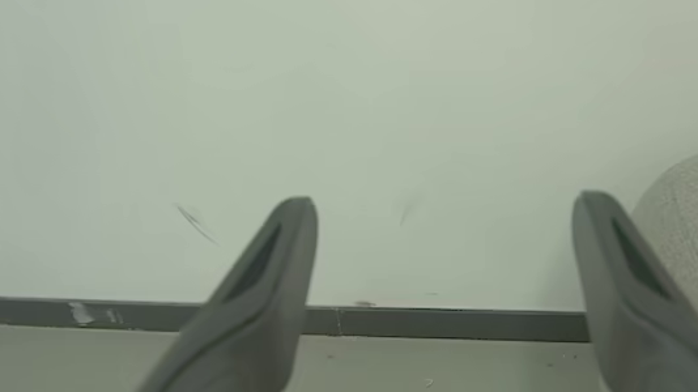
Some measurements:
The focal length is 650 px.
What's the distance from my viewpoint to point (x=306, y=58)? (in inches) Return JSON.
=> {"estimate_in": 24.3}
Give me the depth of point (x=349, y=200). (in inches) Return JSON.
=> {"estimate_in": 27.4}
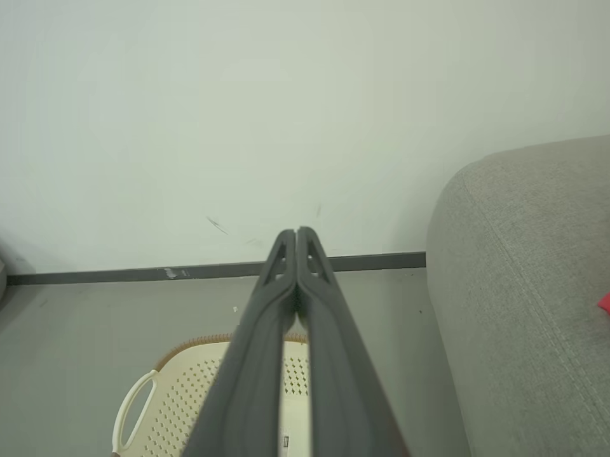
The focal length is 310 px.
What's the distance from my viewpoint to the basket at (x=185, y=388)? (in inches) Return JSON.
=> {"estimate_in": 20.0}
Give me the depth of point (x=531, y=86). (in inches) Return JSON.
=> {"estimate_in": 19.0}
